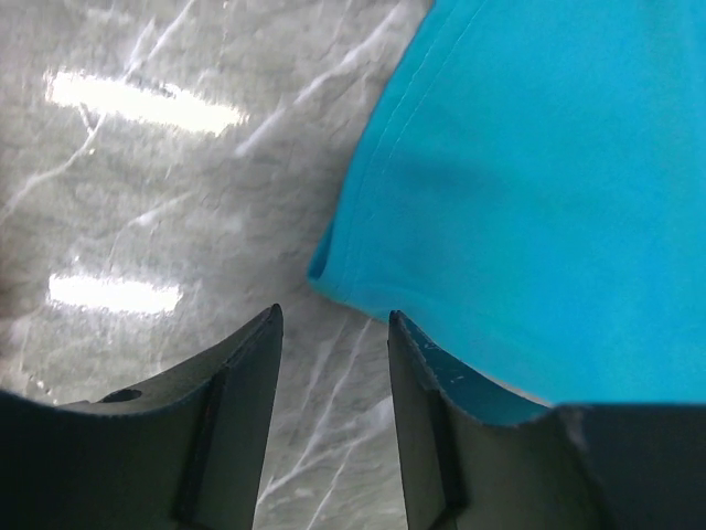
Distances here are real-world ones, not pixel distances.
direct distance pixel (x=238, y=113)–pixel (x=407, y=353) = 10.8 centimeters
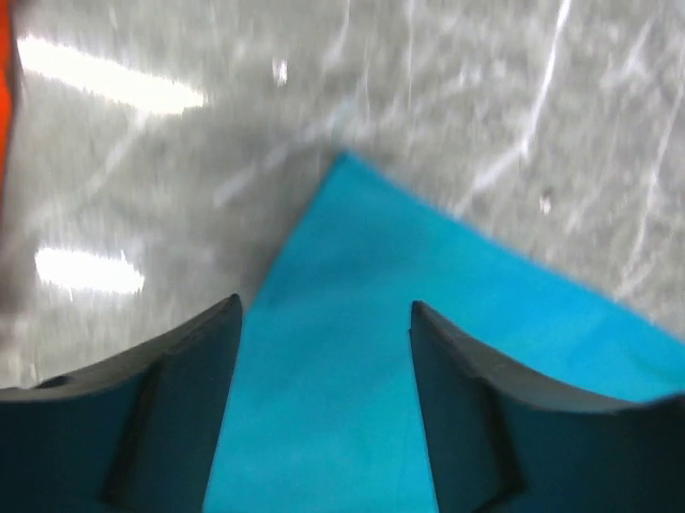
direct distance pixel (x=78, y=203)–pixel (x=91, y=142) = 2.7 centimeters
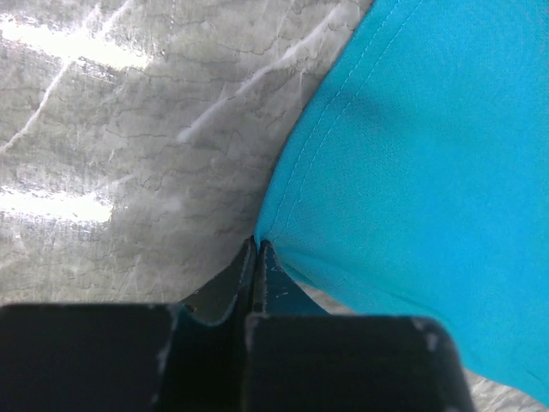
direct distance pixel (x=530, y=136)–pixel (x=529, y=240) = 6.9 centimeters
